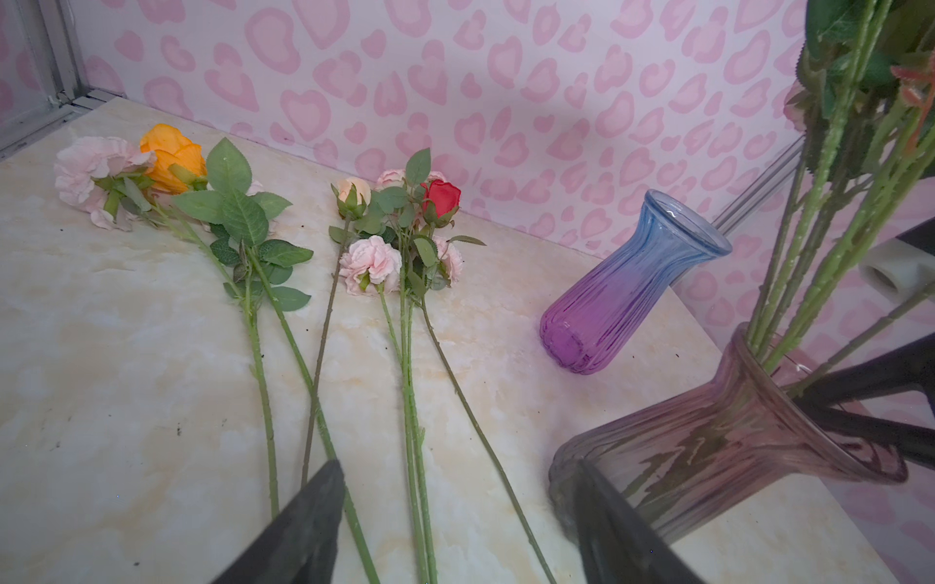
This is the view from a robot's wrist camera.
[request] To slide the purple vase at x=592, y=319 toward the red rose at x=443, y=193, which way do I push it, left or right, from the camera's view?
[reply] left
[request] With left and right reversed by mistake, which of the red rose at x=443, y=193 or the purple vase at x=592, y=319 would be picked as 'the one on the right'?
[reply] the red rose
